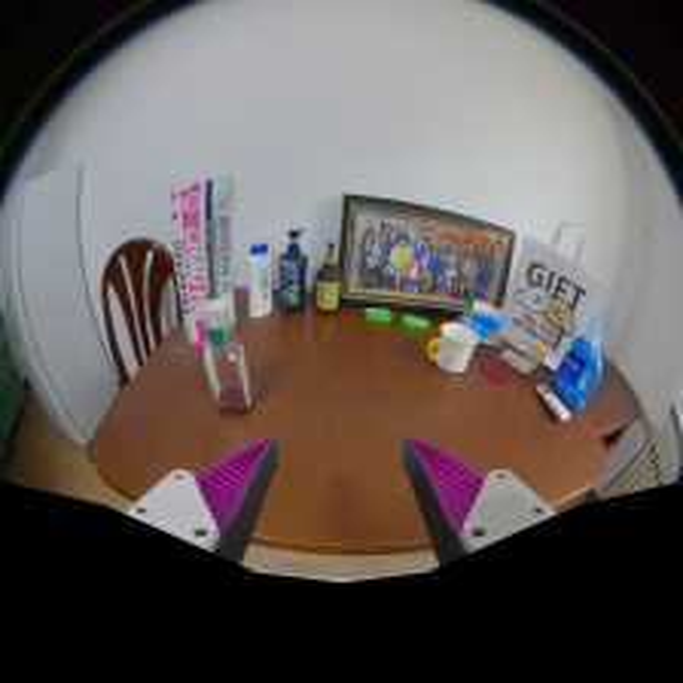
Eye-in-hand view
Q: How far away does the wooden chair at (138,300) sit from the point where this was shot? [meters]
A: 0.621
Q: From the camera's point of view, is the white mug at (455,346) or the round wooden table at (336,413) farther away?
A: white mug
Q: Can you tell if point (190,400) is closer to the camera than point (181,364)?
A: yes
